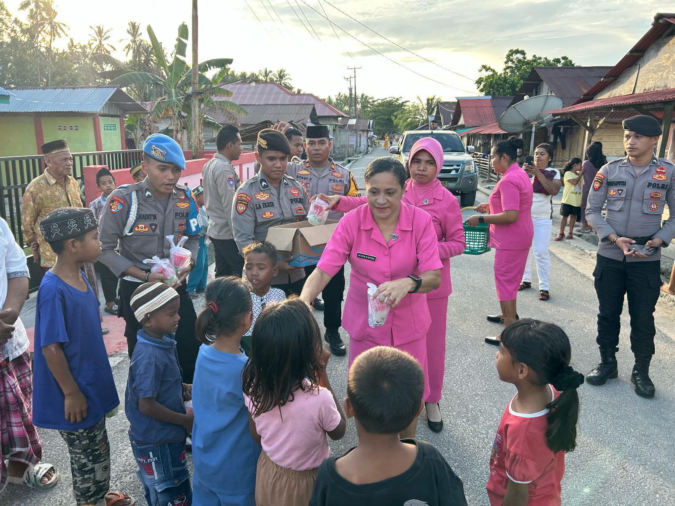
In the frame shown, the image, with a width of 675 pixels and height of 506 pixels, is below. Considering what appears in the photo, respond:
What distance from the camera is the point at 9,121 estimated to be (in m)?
19.5

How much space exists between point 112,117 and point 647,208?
25.2m

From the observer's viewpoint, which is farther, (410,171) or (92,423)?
(410,171)

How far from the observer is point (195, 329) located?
2.13m

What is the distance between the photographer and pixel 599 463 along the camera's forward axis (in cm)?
298

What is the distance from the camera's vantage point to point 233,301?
2090 mm

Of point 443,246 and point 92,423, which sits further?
point 443,246

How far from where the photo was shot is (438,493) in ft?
4.68

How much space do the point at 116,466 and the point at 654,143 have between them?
4.58 m

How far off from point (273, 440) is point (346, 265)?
619 cm

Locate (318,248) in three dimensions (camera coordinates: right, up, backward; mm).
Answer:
(-151, 35, -3596)

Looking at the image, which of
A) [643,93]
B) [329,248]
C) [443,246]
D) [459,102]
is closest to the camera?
[329,248]

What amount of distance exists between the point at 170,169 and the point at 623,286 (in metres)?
3.71

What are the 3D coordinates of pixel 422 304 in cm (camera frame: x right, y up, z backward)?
(51, -31, -274)

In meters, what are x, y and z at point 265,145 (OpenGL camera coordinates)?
(-0.57, 0.87, -3.66)

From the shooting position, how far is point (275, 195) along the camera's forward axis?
3.85 m

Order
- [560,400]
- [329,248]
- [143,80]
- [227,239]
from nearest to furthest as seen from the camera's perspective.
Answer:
[560,400] < [329,248] < [227,239] < [143,80]

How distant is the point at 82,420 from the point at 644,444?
3555 millimetres

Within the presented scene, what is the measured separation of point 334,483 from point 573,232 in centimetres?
1035

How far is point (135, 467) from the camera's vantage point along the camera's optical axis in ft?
9.59

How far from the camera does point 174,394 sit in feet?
7.43

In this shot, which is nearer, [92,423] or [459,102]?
[92,423]

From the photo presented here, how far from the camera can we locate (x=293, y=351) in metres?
1.80
